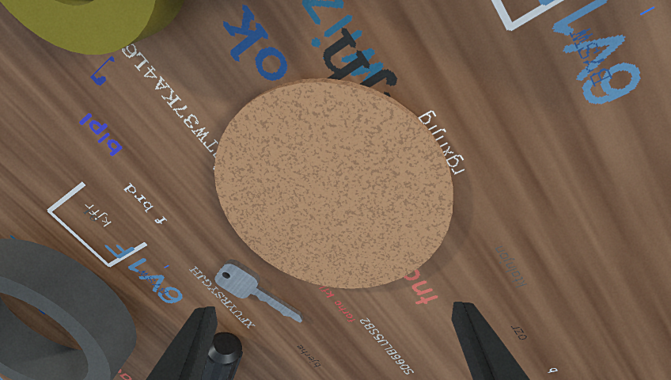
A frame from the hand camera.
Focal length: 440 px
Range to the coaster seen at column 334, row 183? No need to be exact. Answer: 163 millimetres
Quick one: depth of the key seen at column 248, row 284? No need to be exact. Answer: 204 millimetres
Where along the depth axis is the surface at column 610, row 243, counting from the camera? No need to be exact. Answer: 157 millimetres
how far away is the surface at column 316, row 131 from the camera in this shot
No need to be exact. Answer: 153 millimetres
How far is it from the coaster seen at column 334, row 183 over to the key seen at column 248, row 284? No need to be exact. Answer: 74 millimetres
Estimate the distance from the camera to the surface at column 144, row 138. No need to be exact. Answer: 175 millimetres
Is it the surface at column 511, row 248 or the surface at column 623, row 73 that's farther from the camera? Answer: The surface at column 511, row 248
